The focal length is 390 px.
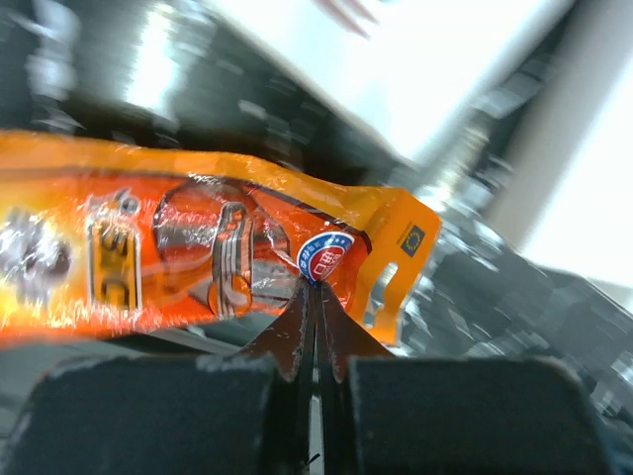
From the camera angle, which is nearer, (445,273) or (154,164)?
(154,164)

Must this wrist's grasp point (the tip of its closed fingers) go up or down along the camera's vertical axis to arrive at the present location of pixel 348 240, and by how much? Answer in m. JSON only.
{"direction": "up", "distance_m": 0.020}

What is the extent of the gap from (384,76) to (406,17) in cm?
1.5

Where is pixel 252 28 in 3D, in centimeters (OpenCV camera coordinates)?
(-1.6, -5.2, 9.4)

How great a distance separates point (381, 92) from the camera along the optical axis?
10.4 centimetres

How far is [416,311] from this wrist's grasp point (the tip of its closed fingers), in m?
0.061

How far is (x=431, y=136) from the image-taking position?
11.1cm

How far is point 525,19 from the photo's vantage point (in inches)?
3.87

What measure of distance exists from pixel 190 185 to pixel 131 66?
0.043m

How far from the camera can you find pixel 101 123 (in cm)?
13.3

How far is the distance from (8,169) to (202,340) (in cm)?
11.2

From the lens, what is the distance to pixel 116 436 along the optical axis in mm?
30

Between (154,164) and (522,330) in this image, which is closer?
(154,164)

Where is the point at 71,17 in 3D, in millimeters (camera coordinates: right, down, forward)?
(-76, -69, 117)

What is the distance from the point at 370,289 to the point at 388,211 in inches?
1.10

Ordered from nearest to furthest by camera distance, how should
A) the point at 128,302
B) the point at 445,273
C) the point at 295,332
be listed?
the point at 295,332 < the point at 128,302 < the point at 445,273

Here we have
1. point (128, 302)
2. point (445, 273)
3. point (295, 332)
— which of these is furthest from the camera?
point (445, 273)

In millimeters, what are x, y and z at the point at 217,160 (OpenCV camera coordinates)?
(-35, -27, 130)

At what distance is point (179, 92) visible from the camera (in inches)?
5.13

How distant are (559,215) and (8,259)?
0.564ft

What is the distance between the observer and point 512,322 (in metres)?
0.194

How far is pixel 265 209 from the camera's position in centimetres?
13.0

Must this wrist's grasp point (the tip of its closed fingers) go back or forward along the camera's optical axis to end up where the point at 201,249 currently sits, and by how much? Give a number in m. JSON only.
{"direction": "back", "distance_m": 0.020}

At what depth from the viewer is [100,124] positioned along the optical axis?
13.3cm

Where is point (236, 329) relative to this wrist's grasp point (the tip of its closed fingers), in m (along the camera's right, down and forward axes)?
(-0.039, 0.024, 0.042)

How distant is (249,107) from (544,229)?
11.0cm

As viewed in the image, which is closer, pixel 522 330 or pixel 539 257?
pixel 539 257
